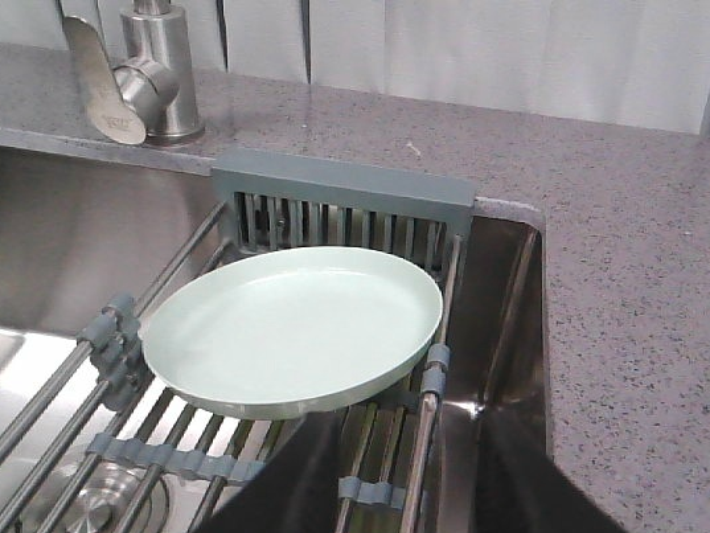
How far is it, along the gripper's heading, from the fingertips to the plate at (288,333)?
28.7 cm.
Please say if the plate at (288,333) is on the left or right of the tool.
Confirmed: left.
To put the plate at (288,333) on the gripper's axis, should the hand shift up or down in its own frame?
The gripper should go down.
